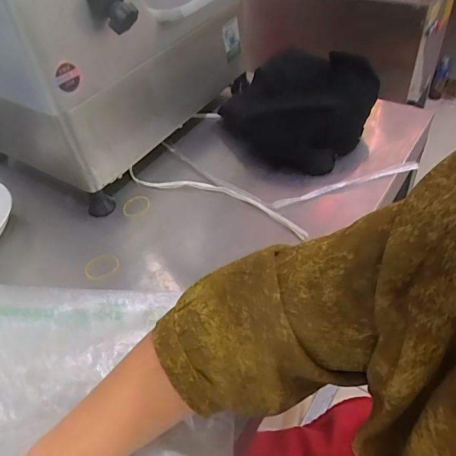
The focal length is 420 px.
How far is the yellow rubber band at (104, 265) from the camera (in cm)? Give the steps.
Opposite edges: (85, 275), (117, 258)
Real span: about 4.6 cm
Span in pixels = sqrt((117 - 85)^2 + (275 - 258)^2) = 36 px
Depth = focal length * real span / span in pixels = 420 * 4.6 / 36 = 53.7 cm
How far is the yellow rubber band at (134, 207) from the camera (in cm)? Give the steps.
Opposite edges: (122, 209), (150, 202)
Real span: about 4.3 cm
Span in pixels = sqrt((150 - 122)^2 + (209 - 202)^2) = 29 px
Depth = focal length * real span / span in pixels = 420 * 4.3 / 29 = 62.3 cm
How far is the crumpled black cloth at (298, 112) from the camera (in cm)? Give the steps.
Opposite edges: (360, 55), (261, 157)
Real span: about 22.4 cm
Span in pixels = sqrt((360 - 261)^2 + (157 - 55)^2) = 142 px
Depth = focal length * real span / span in pixels = 420 * 22.4 / 142 = 66.3 cm
